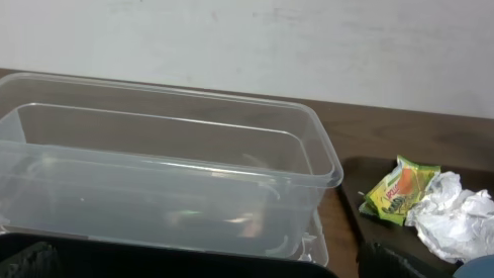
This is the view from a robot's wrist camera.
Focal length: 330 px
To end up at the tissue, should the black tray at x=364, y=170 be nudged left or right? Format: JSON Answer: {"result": "right"}
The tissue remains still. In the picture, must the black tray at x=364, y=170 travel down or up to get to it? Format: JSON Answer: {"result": "down"}
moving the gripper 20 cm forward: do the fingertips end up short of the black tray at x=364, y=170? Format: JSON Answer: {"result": true}
